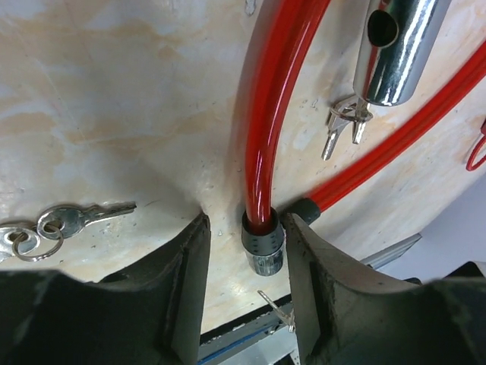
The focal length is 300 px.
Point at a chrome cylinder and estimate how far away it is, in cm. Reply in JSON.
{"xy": [402, 28], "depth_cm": 8.6}
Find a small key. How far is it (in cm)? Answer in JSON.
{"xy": [70, 218], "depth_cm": 10.2}
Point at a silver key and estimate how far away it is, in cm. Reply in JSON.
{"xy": [9, 231], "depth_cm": 9.3}
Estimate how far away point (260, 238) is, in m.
0.154
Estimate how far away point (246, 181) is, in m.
0.133
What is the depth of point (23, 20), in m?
0.061
